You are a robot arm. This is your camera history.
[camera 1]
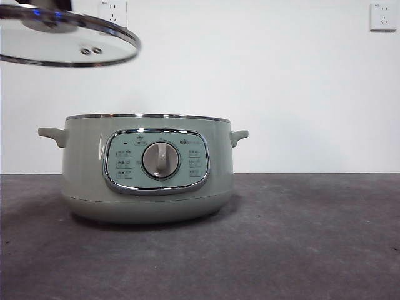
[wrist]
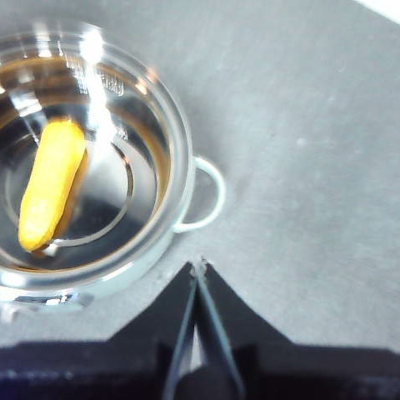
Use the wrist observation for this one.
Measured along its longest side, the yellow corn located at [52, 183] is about thirteen centimetres.
